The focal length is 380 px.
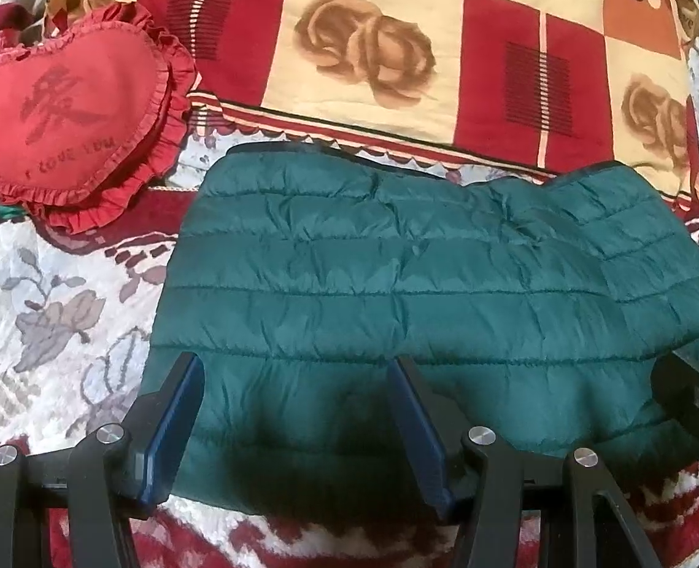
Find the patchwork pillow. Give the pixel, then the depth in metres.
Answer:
[421,54], 0.461 metres

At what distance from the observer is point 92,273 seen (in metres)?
0.394

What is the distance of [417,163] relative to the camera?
500mm

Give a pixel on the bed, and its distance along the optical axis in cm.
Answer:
(10,312), 31.2 cm

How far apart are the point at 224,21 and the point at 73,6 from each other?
31.3cm

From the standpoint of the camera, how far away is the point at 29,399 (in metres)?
0.244

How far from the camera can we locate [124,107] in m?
0.421

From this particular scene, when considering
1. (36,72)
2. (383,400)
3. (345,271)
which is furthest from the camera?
(36,72)

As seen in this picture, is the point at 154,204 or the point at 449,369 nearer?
the point at 449,369

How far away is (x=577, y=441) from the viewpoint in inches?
6.02

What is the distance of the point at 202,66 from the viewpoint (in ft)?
1.505

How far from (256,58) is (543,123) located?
42.9cm

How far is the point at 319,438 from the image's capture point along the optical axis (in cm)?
16.6

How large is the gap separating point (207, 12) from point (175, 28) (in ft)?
0.200

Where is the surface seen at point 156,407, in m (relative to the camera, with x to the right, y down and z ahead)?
(-0.049, 0.033, 0.085)

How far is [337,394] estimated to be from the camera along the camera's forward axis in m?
0.173

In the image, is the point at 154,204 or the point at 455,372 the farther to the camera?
the point at 154,204

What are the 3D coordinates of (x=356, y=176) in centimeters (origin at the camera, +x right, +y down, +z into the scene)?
(0.6, -7.8, 26.9)

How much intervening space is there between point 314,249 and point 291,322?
0.051 meters
